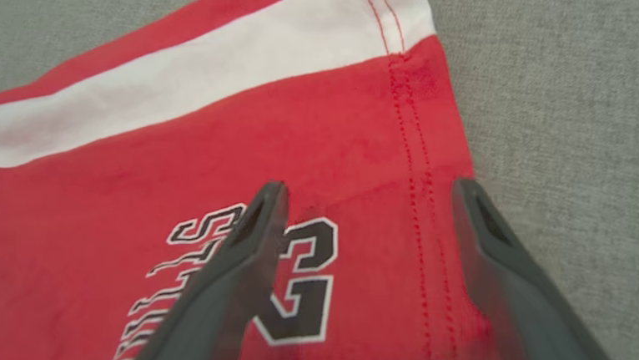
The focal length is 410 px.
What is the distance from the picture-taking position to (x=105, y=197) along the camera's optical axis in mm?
152

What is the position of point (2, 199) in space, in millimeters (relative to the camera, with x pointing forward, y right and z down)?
(168, -123, 7)

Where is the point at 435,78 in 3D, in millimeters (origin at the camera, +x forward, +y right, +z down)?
(120, 35, -31)

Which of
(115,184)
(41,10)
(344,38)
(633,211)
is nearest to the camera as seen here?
(633,211)

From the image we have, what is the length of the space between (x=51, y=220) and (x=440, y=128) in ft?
0.459

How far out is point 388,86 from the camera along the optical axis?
0.407 feet

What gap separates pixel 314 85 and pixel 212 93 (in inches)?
1.54

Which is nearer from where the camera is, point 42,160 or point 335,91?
point 335,91

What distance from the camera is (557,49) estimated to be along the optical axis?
0.420 feet

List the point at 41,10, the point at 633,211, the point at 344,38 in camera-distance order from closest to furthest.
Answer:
the point at 633,211 → the point at 344,38 → the point at 41,10

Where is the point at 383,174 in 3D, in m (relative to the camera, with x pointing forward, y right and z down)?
(0.113, 0.018, -0.001)

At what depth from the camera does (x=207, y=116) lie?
145mm

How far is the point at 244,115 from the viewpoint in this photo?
139mm

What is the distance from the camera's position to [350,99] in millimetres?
127

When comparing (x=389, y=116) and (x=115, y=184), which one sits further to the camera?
(x=115, y=184)

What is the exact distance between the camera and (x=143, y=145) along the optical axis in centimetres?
15.3

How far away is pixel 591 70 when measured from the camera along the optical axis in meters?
0.122

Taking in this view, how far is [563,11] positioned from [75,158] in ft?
0.616

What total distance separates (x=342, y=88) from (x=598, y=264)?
8.8cm

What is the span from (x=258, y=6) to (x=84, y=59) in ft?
0.273

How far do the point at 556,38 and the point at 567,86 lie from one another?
0.064 ft

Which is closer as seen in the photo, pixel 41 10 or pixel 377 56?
pixel 377 56

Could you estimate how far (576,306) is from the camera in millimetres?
104
